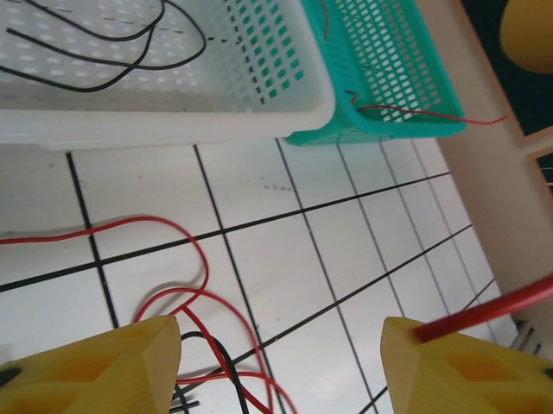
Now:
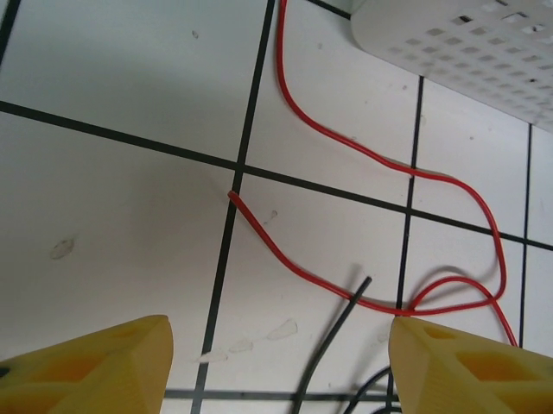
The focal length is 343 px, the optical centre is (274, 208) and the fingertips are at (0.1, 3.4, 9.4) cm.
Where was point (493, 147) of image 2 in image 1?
[165, 174]
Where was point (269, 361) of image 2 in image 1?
out of view
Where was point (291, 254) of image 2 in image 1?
out of view
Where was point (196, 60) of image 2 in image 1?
out of view
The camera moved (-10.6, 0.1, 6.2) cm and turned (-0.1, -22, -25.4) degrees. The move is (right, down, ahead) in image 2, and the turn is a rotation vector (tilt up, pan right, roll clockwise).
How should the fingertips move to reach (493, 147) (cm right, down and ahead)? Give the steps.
Same point in image 1: (165, 174)
Lens distortion: small
With the camera's turn undone = (165, 174) rotated by (0.1, 22, 25.4) degrees = (320, 161)
Parallax in x = 320 − 493 = -173 px
Pixels from centre = 320 − 274 = 46 px
Depth = (focal length × move right − pixels from centre × move ahead) / parallax = (343 × (-10.6) − 46 × 6.2) / (-173) = (-3635.8 − 285.2) / (-173) = -3921 / (-173) = 22.7 cm
Right of the camera ≈ 14.7 cm
Down from the camera ≈ -4.2 cm
Offset = (right, down, depth) − fingertips = (14.7, -4.2, 22.7) − (0.1, 3.4, 9.4) = (14.6, -7.6, 13.3) cm
Between the fingers? no
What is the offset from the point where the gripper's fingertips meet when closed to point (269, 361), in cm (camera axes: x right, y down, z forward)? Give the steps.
Same point in image 1: out of view, so can't triangulate
Depth ≈ 15.5 cm
Right of the camera = (x − centre x) × depth / focal length = (269 − 274) × 15.5 / 343 = -0.2 cm
Down from the camera = (y − centre y) × depth / focal length = (361 − 208) × 15.5 / 343 = 6.9 cm
Offset = (right, down, depth) − fingertips = (-0.2, 6.9, 15.5) − (0.1, 3.4, 9.4) = (-0.3, 3.5, 6.1) cm
Between the fingers? no
